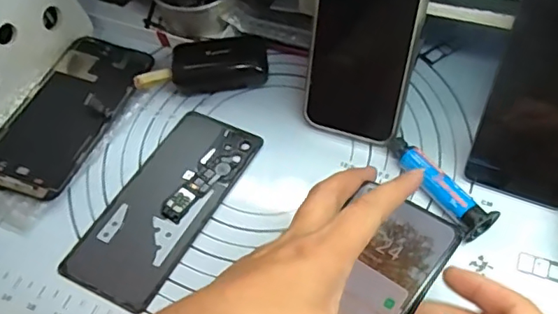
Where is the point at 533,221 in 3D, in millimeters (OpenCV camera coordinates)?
(177, 44, 361)

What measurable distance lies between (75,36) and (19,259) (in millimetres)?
207

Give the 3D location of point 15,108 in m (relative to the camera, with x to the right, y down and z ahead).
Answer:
(-0.204, -0.036, 0.452)

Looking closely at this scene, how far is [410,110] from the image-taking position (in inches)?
17.02

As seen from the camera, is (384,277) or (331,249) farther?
(384,277)

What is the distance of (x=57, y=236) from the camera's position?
391mm

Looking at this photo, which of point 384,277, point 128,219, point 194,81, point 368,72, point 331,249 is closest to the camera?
point 331,249

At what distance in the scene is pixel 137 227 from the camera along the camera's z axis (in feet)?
1.284

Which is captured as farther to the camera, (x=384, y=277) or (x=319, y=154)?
(x=319, y=154)

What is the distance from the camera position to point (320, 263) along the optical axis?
25.7 cm

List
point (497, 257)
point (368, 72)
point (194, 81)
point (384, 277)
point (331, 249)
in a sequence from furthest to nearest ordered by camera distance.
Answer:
point (368, 72), point (194, 81), point (497, 257), point (384, 277), point (331, 249)

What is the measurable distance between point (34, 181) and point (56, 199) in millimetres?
21

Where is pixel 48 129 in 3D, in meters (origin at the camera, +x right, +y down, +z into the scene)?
(-0.174, -0.020, 0.438)

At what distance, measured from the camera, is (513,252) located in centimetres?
35.0

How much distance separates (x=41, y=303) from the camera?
36.6 centimetres

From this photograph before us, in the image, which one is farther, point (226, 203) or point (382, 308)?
point (226, 203)

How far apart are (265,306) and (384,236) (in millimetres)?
106

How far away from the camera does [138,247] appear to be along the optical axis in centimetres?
38.0

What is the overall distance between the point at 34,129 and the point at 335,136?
0.230 metres

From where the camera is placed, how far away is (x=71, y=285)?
14.59 inches

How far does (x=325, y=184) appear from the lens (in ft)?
1.034

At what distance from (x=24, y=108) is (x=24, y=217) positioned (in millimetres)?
97

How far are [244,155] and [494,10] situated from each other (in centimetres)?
20.4
